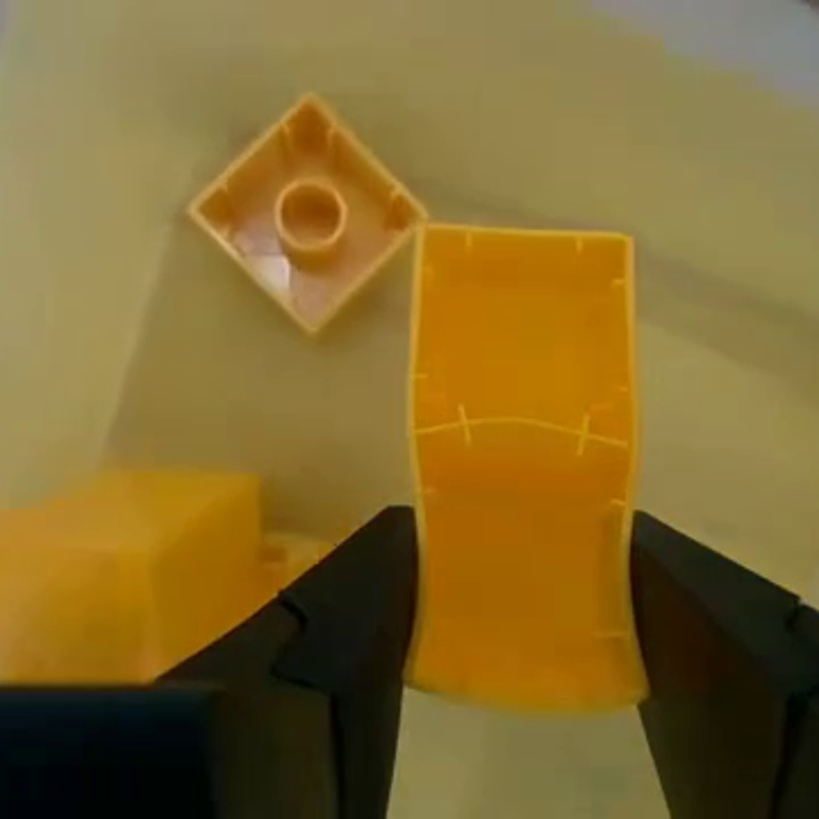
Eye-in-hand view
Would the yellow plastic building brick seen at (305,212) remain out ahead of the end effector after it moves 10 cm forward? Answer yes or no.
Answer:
no
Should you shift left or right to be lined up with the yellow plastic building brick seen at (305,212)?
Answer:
left
